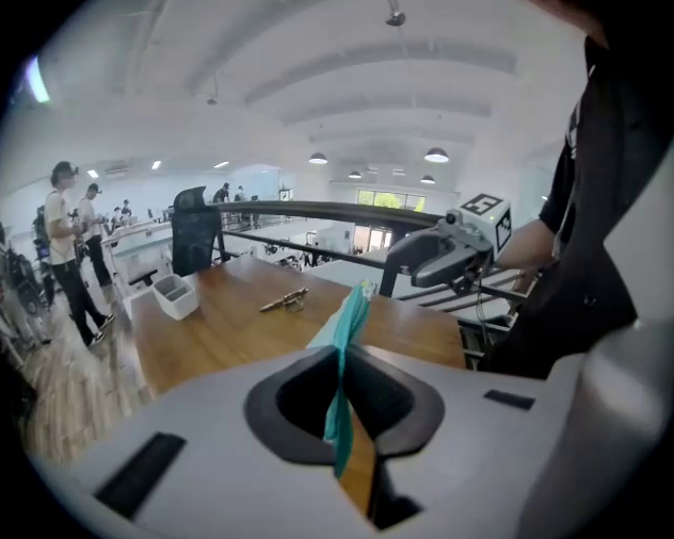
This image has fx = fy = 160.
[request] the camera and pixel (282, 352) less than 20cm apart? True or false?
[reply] False
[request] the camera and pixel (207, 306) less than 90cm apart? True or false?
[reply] True
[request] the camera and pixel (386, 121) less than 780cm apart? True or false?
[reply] True
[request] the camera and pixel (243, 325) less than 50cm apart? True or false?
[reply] True
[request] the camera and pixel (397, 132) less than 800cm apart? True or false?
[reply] True
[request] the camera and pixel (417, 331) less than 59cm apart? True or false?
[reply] True
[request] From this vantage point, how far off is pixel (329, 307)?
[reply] About 47.1cm
